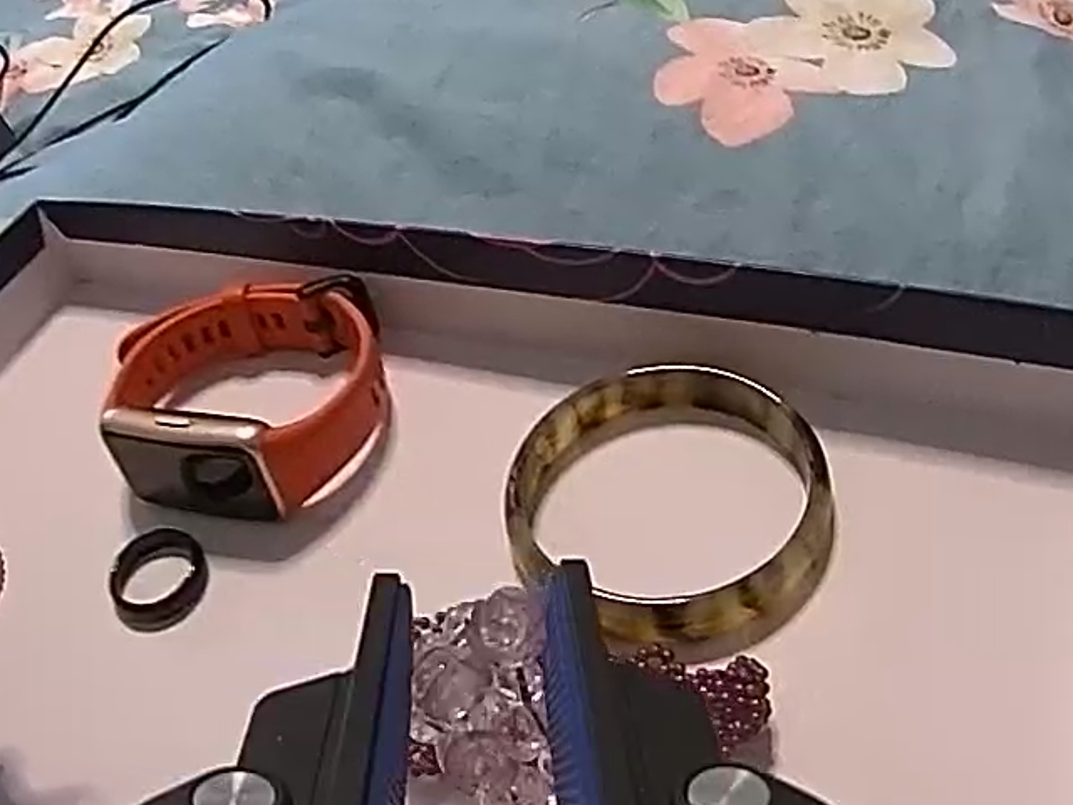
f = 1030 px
Question: If you swept your gaze across the photo from one side edge to the other, which edge, right or left, should you start from to reach the watch as late as possible?
a: left
b: right
Answer: b: right

Question: Which side of the image centre is crowded by the watch, left or right?
a: right
b: left
Answer: b: left

